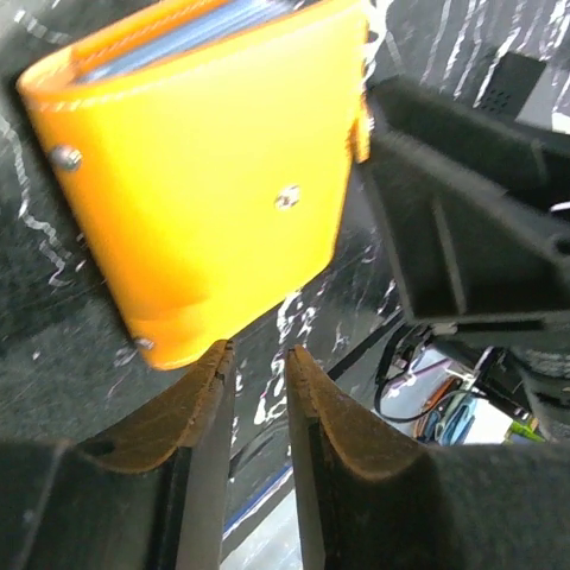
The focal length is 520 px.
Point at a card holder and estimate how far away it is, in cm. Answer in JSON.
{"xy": [203, 143], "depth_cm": 11.8}
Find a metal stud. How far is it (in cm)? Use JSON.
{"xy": [63, 154], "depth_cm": 10.9}
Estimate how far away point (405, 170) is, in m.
0.184
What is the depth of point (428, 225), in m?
0.193
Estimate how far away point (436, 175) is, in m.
0.180
